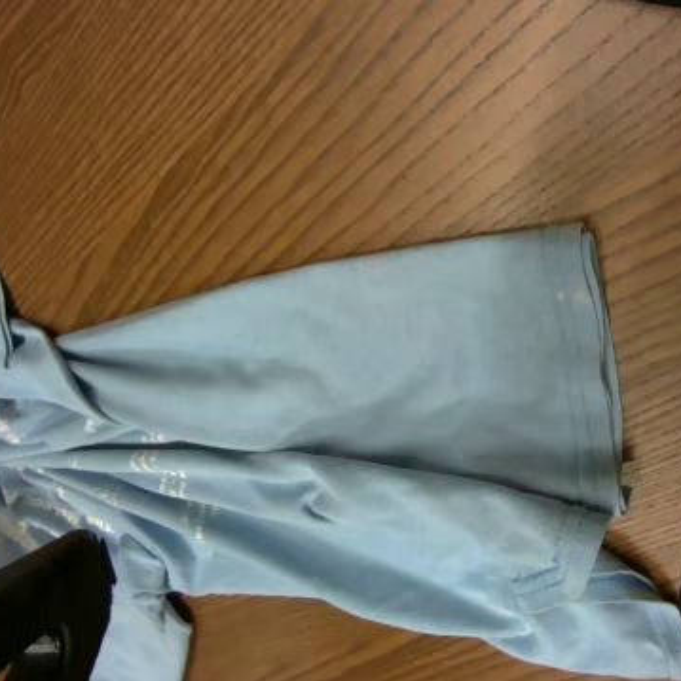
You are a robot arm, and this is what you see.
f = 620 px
Input: How much left-right adjustment before the fingers are lined up with the blue fabric located at (329, 435), in cm? Return JSON. Use signs: + is right.
Output: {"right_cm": -3.7}
Input: What depth would a depth sensor at the camera report for the blue fabric located at (329, 435), in cm? Return JSON.
Output: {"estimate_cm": 32.2}
